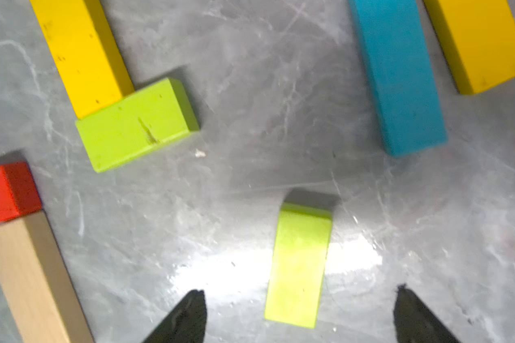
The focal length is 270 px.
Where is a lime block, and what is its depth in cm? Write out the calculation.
Position in the image: (297, 266)
Opposite edges: (272, 261), (324, 269)
Size in pixels = sqrt((324 - 272)^2 + (269 - 261)^2) = 53 px
Real size: about 2.9 cm
Distance = focal length * real size / size in pixels = 270 * 2.9 / 53 = 14.8 cm
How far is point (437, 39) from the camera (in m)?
0.149
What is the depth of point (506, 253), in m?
0.157
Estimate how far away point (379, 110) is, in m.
0.146
